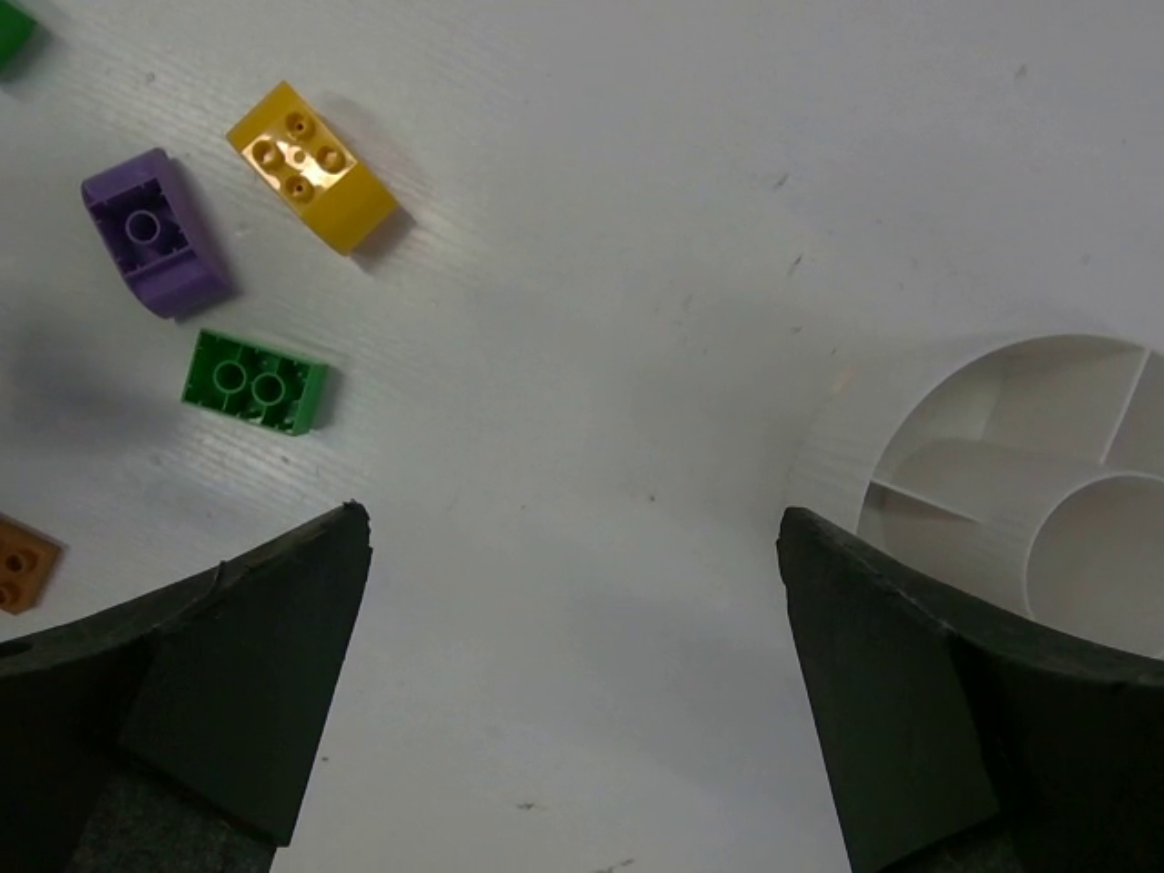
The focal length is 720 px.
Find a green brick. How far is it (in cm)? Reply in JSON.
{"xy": [251, 382], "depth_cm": 28.6}
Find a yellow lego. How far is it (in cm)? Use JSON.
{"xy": [284, 140], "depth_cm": 26.4}
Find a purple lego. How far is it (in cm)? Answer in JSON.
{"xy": [139, 200], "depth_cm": 28.1}
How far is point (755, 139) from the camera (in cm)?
31.0
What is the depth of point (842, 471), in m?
0.25
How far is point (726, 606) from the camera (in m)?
0.33
